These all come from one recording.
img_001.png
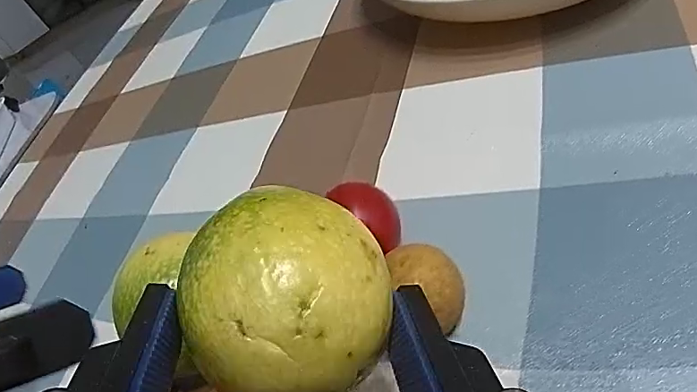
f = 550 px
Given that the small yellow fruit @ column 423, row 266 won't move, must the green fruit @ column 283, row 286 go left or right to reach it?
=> right
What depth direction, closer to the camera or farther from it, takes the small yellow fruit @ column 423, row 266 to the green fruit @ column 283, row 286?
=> closer
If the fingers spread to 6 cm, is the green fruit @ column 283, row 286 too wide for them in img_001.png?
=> no
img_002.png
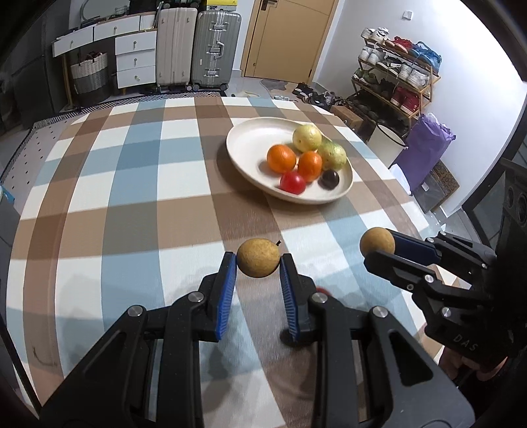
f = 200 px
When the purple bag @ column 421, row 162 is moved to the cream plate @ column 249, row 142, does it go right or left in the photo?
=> left
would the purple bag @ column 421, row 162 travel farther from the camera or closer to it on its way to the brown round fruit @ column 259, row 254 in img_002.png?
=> closer
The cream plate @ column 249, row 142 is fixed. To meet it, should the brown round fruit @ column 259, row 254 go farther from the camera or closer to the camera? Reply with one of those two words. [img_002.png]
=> farther
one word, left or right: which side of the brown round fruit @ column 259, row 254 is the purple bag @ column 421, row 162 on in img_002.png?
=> right
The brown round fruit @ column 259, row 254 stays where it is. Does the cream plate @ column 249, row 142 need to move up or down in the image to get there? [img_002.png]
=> down
